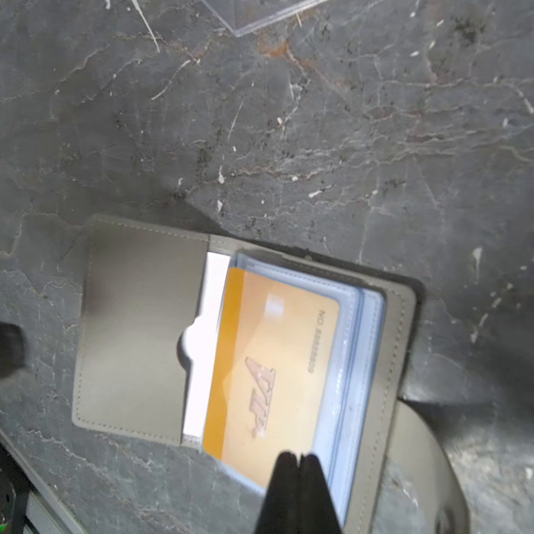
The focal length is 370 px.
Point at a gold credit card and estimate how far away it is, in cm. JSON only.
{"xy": [279, 321], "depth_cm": 15.7}
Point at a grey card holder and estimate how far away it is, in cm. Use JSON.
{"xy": [146, 259], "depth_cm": 18.5}
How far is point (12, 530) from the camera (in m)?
0.29
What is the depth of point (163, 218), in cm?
20.4
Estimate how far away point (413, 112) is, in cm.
13.8
